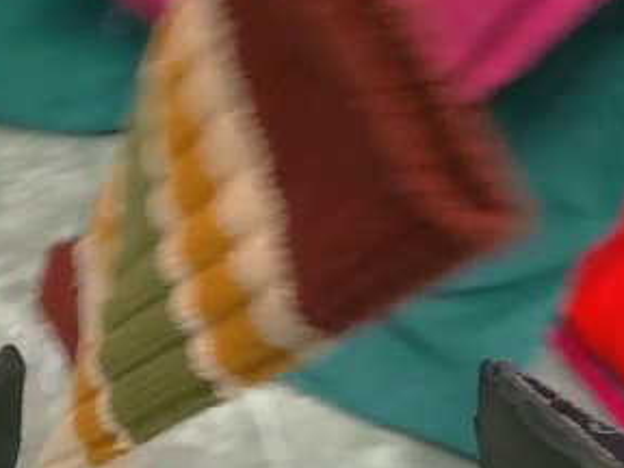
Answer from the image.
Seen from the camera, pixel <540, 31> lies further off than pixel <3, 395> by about 27.4 centimetres.
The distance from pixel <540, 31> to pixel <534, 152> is 9.6 centimetres.
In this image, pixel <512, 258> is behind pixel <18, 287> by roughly 7.8 centimetres.
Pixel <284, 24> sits 12.5 centimetres from the camera.
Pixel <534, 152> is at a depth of 49.0 centimetres.
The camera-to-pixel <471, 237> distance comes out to 10.4 centimetres.
